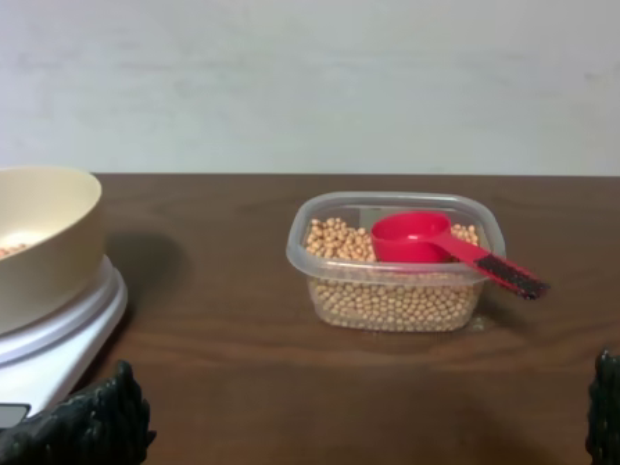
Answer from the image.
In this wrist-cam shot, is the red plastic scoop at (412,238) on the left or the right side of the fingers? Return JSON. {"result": "right"}
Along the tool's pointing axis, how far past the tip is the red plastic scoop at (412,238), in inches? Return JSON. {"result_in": 10.1}
